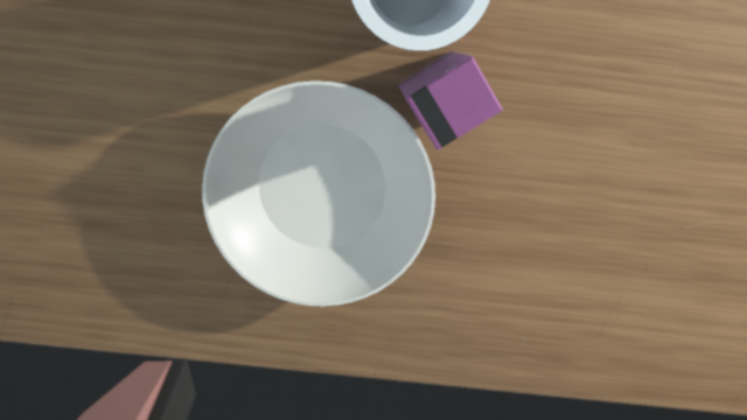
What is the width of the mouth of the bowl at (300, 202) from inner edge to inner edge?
3.9 inches
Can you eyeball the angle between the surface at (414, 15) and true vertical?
90 deg
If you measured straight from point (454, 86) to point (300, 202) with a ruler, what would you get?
4.1 inches
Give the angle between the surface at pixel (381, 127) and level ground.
41 deg
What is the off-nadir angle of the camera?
16 deg
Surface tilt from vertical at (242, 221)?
50 deg
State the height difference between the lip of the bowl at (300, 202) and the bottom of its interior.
0.8 inches
